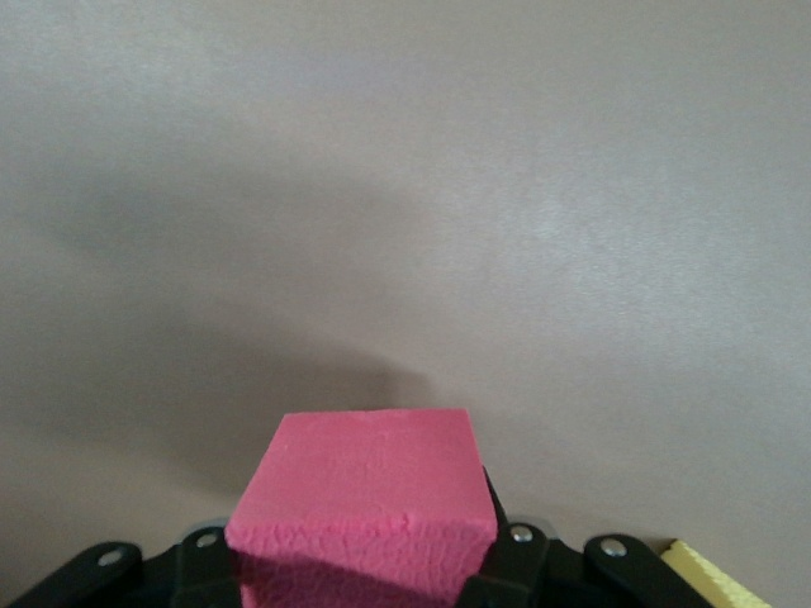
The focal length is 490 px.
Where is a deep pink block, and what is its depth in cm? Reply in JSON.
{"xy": [364, 512], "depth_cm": 10.8}
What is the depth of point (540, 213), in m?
0.190
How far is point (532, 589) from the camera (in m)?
0.088
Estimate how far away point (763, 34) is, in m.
0.181
